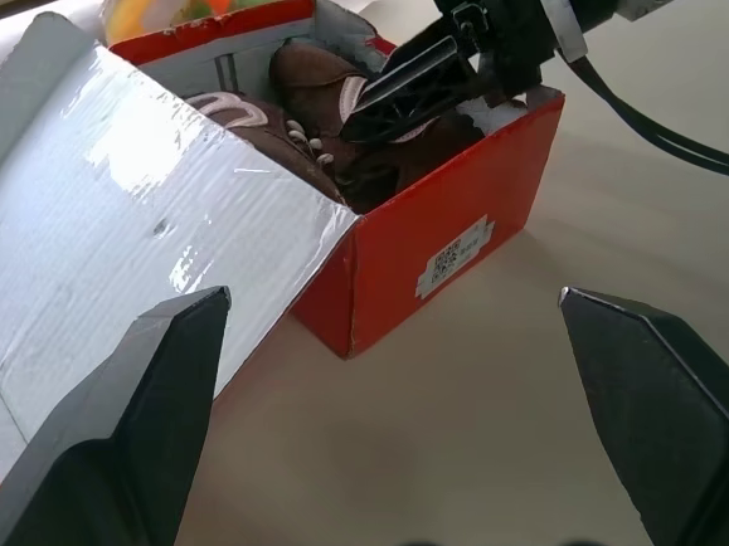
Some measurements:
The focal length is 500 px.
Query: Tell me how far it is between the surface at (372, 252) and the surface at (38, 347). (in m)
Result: Roughly 0.121 meters.
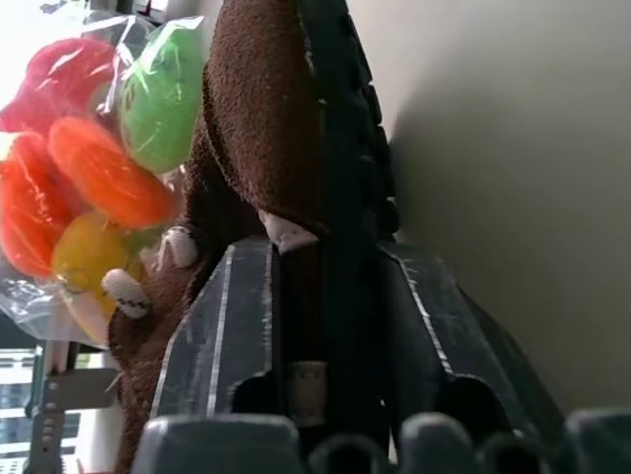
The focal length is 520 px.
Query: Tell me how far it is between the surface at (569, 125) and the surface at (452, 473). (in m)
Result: Roughly 0.072 meters.
